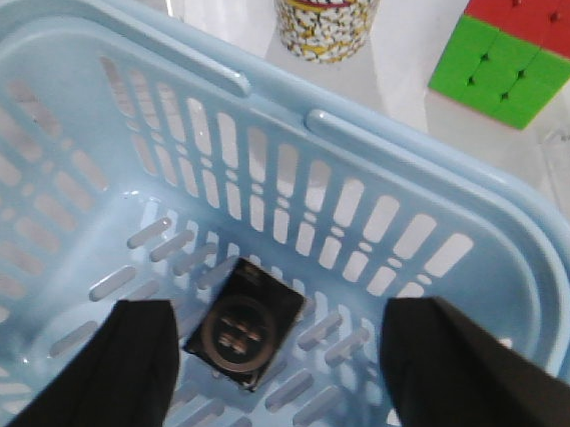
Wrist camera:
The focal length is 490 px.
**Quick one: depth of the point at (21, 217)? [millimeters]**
~304 mm

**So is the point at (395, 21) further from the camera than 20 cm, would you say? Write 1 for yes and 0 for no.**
1

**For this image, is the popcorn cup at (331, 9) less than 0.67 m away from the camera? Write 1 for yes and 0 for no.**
1

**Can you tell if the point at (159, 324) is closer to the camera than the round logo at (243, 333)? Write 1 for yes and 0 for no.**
1

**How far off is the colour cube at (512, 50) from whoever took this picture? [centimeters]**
~37.0 cm

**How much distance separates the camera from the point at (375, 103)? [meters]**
~0.442 m

